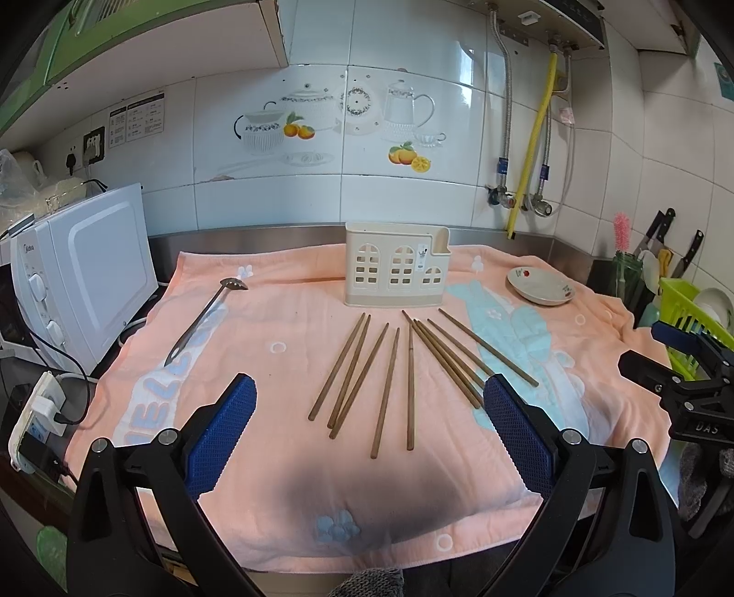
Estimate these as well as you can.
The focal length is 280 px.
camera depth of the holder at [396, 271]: 50 centimeters
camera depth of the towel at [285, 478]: 22 centimeters
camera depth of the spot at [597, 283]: 59 centimeters
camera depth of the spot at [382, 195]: 60 centimeters
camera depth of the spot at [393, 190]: 60 centimeters
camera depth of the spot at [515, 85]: 50 centimeters
